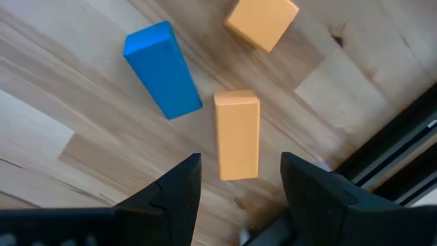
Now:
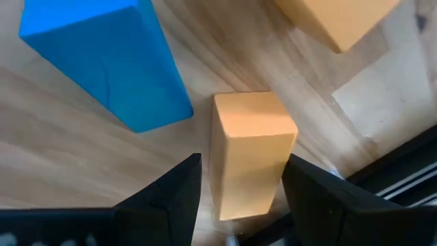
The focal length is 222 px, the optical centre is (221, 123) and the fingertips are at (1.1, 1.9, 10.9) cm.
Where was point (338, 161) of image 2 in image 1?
[323, 153]
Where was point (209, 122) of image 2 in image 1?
[212, 112]
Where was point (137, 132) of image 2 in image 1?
[169, 118]
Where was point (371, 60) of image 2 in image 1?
[314, 66]
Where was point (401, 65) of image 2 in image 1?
[339, 69]
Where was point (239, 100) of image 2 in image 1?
[228, 94]
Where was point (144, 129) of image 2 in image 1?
[173, 116]
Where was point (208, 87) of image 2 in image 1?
[210, 88]
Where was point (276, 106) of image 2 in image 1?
[250, 94]
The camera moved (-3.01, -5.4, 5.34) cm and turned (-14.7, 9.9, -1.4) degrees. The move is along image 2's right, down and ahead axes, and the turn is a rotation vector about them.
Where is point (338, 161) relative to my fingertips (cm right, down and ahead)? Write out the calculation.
Match in image 1: (323, 153)
Lens distortion: small
With the camera's turn undone = (323, 153) rotated by (14.7, -9.9, 1.4) degrees = (279, 97)
Disparity in y = 97 - 161 = -64 px
Pixels from centre = 97 - 123 = -26 px
Depth = (focal length · move down - pixels from centre · move ahead) / disparity = (222 · (-5.4) - (-26) · 5.34) / (-64) = (-1198.8 - (-138.84)) / (-64) = -1059.96 / (-64) = 16.6 cm
Right of the camera = (x - centre x) · depth / focal length = (338 - 221) · 16.6 / 222 = 8.7 cm
Down from the camera = (y - centre y) · depth / focal length = (161 - 123) · 16.6 / 222 = 2.8 cm
From the fingertips = (right, down, depth) - fingertips = (8.7, 2.8, 16.6) - (1.1, 1.9, 10.9) = (7.6, 0.9, 5.7) cm
If I closed now, would that point be between the fingertips? no
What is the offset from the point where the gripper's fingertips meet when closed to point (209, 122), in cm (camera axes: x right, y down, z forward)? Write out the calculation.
Match in image 1: (212, 112)
Lens distortion: small
With the camera's turn undone = (212, 112) rotated by (14.7, -9.9, 1.4) degrees = (172, 51)
Disparity in y = 51 - 122 = -71 px
Pixels from centre = 51 - 123 = -72 px
Depth = (focal length · move down - pixels from centre · move ahead) / disparity = (222 · (-5.4) - (-72) · 5.34) / (-71) = (-1198.8 - (-384.48)) / (-71) = -814.32 / (-71) = 11.5 cm
Right of the camera = (x - centre x) · depth / focal length = (209 - 221) · 11.5 / 222 = -0.6 cm
Down from the camera = (y - centre y) · depth / focal length = (122 - 123) · 11.5 / 222 = -0.1 cm
From the fingertips = (right, down, depth) - fingertips = (-0.6, -0.1, 11.5) - (1.1, 1.9, 10.9) = (-1.7, -2.0, 0.6) cm
If I closed now, would that point be between the fingertips? maybe
